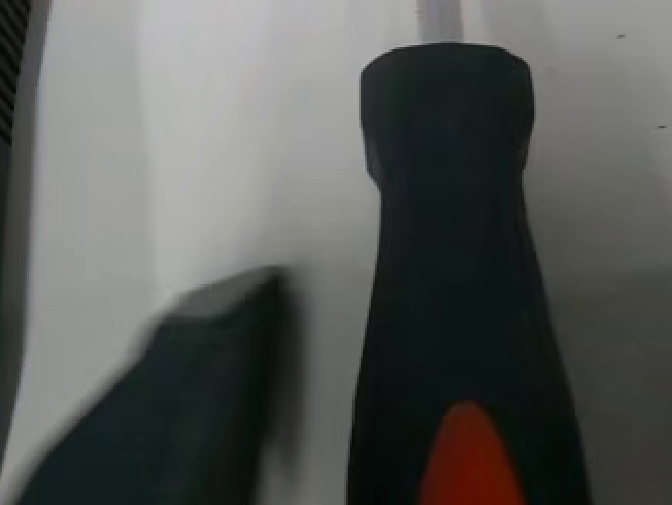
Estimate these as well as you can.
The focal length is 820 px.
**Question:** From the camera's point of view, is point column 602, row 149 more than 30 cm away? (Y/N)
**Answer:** N.

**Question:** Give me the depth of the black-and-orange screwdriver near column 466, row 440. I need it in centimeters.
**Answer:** I'd say 7.7 cm.

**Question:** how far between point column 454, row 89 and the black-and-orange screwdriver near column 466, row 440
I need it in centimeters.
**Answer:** Around 4.3 cm.

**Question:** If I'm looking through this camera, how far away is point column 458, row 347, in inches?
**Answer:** I'd say 3.2 in.

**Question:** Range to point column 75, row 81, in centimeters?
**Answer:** 12.7 cm, roughly.

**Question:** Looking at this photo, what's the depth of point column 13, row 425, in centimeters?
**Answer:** 10.5 cm from the camera.

